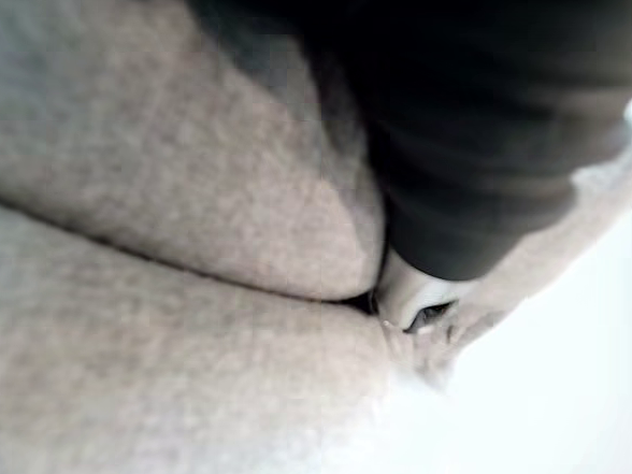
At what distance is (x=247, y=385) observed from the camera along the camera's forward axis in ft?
0.208

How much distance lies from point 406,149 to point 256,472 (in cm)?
6.6

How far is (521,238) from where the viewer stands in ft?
0.229

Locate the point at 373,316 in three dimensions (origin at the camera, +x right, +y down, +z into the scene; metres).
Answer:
(0.016, 0.023, 0.091)

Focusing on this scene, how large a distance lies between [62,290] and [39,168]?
1.9 centimetres

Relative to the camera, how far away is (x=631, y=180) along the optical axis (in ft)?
0.230

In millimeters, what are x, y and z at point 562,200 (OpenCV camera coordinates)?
(49, -7, 63)

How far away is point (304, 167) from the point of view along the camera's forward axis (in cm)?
6.3

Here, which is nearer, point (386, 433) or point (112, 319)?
point (112, 319)

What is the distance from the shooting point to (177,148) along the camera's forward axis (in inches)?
2.16

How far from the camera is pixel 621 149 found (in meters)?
0.060

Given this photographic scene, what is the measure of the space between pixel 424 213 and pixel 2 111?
0.223 ft

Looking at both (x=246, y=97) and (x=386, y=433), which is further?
(x=386, y=433)

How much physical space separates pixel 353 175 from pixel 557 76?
0.116ft

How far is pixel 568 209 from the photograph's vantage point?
0.218 ft

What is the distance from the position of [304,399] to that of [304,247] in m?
0.033

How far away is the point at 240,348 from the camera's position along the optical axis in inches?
2.56

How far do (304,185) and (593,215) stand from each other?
7.0cm

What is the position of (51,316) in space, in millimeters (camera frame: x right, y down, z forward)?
(-40, 12, 51)

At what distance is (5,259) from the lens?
50 millimetres
